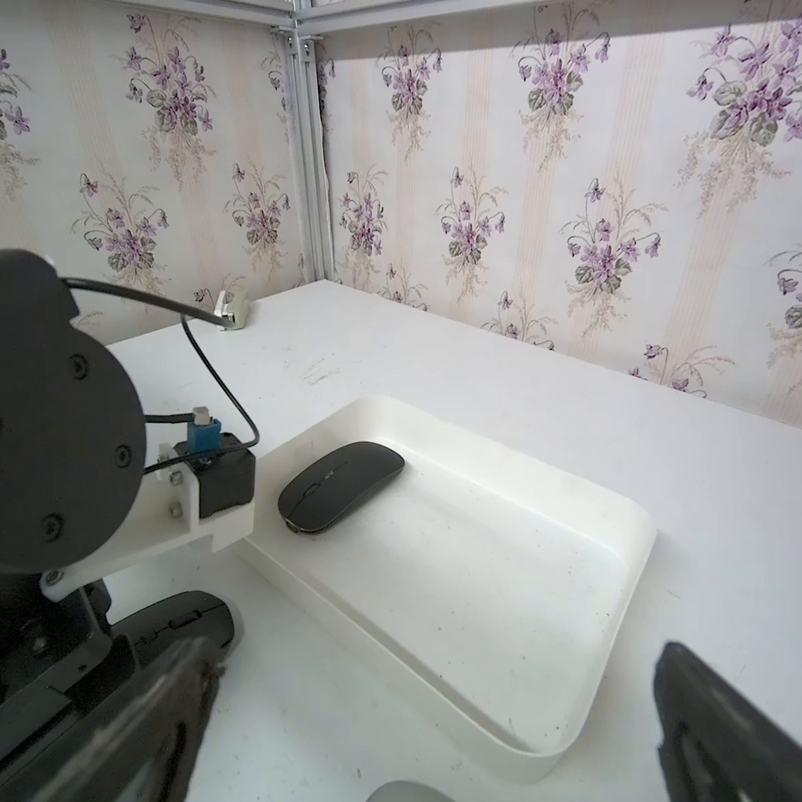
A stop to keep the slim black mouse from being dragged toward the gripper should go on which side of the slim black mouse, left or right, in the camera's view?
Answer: Right
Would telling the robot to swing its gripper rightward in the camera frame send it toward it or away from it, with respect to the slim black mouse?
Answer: Away from it
